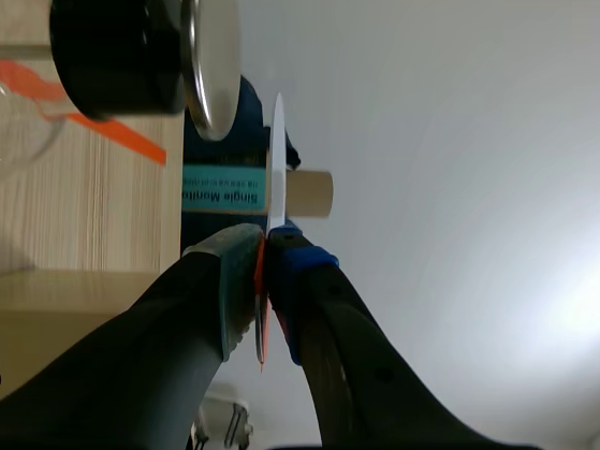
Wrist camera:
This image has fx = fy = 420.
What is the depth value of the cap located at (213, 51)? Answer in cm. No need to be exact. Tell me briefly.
12 cm from the camera.

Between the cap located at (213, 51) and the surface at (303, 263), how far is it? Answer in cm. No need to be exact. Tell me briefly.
Looks like 7 cm.

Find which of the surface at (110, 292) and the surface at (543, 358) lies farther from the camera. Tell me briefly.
the surface at (543, 358)

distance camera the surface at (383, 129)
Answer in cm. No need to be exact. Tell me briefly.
Close to 112 cm.

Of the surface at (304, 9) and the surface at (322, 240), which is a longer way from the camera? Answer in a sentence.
The surface at (322, 240) sits farther back.

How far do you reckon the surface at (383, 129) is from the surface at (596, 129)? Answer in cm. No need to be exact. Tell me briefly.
Roughly 56 cm in a straight line.

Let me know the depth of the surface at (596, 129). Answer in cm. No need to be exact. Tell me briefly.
Close to 109 cm.

